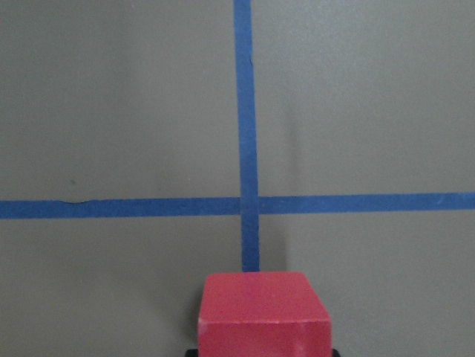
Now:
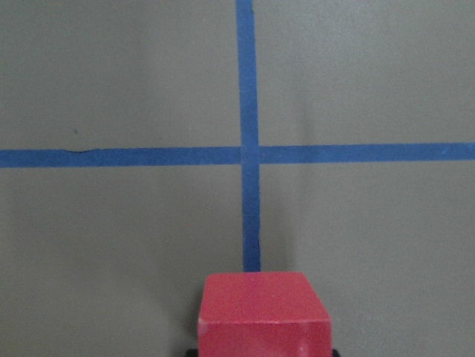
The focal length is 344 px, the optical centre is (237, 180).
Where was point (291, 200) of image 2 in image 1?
[290, 251]
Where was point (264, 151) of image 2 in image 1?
[264, 201]
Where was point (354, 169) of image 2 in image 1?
[352, 219]
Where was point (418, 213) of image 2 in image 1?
[415, 263]
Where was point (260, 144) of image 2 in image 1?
[259, 195]
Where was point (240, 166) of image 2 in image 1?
[239, 216]
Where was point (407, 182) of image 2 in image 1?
[404, 232]
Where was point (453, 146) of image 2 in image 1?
[448, 196]
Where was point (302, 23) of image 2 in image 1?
[300, 75]
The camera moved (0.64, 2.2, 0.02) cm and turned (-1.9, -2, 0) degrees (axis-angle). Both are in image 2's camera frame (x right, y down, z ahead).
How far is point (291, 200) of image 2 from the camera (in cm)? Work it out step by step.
In image 1: (290, 251)
Lens distortion: small
Corrected for the turn = (290, 251) rotated by (1.9, 2, 0) degrees = (302, 240)
Parallax in y = 240 - 200 = 40 px
Pixels from centre = 240 - 180 = 60 px
Depth = (focal length * move down - pixels from centre * move ahead) / parallax = (344 * 2.2 - 60 * 0.02) / 40 = (756.8 - 1.2) / 40 = 755.6 / 40 = 18.9 cm
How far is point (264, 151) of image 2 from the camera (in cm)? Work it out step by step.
In image 1: (264, 201)
Lens distortion: small
Corrected for the turn = (264, 201) rotated by (1.9, 2, 0) degrees = (276, 190)
Parallax in y = 190 - 151 = 39 px
Pixels from centre = 190 - 180 = 10 px
Depth = (focal length * move down - pixels from centre * move ahead) / parallax = (344 * 2.2 - 10 * 0.02) / 39 = (756.8 - 0.2) / 39 = 756.6 / 39 = 19.4 cm
